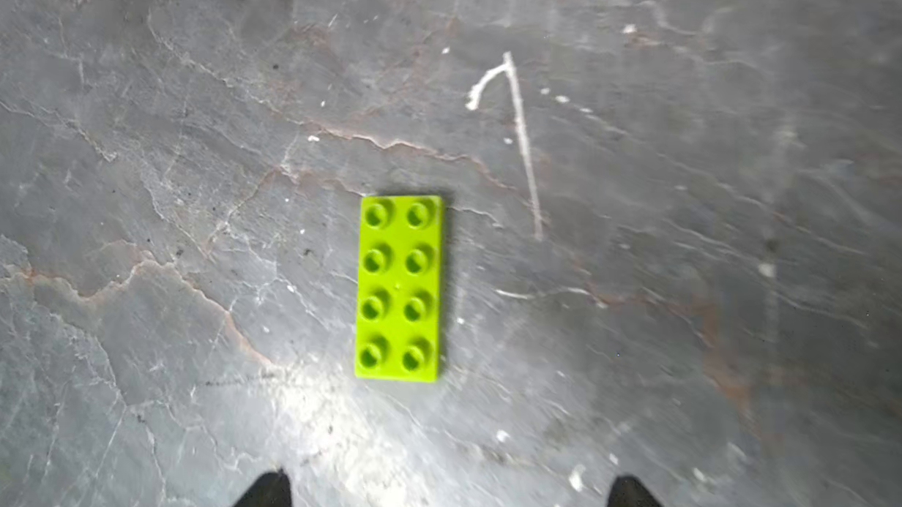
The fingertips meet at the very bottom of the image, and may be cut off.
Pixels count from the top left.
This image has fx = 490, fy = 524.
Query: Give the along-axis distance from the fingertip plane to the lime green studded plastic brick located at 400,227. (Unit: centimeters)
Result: Approx. 10.2 centimeters
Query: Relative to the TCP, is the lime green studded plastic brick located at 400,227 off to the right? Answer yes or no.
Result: No
